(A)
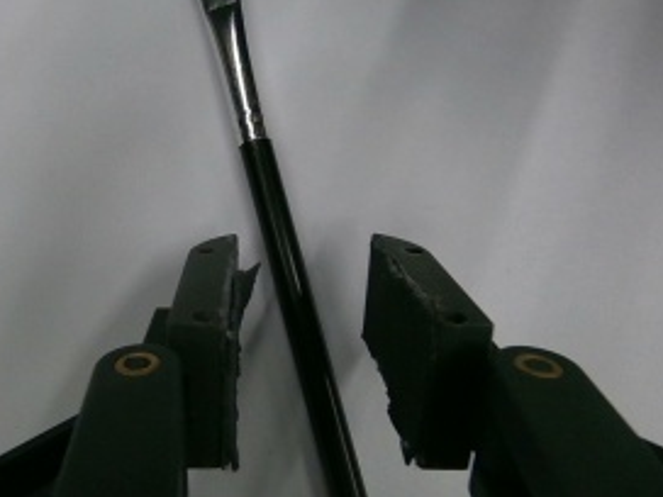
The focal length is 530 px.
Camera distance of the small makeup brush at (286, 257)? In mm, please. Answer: 119
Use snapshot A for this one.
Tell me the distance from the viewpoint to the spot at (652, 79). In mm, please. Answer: 148
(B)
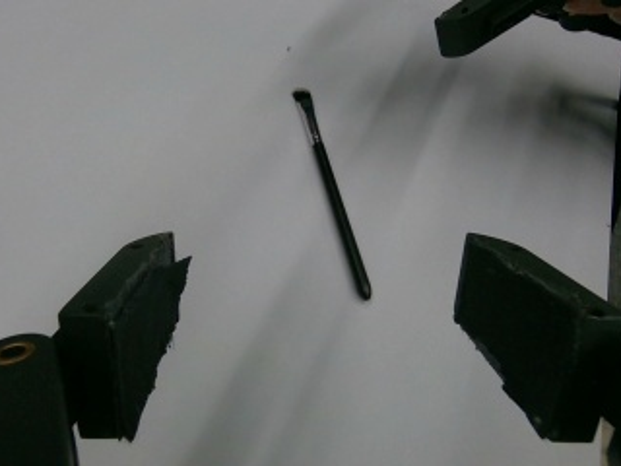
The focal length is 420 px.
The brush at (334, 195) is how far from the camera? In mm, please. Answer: 247
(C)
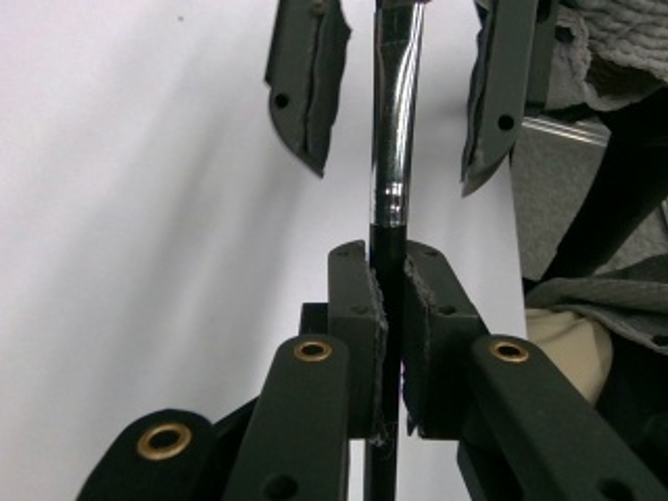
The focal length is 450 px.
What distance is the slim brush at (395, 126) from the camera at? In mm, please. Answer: 91
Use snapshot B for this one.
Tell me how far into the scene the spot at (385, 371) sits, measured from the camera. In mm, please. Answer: 202
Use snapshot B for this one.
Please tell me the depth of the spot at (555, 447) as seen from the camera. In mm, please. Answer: 195
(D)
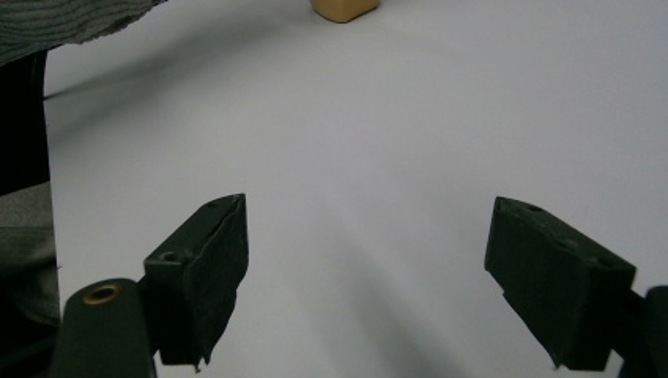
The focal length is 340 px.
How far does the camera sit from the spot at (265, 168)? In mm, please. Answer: 244
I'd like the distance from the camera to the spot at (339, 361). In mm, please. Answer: 156
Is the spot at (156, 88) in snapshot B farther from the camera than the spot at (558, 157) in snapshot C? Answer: No.
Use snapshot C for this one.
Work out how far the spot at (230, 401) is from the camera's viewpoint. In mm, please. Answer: 193
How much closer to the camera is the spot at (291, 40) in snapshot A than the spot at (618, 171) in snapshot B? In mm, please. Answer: 163
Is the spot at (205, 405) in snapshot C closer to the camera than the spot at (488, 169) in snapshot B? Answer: Yes.
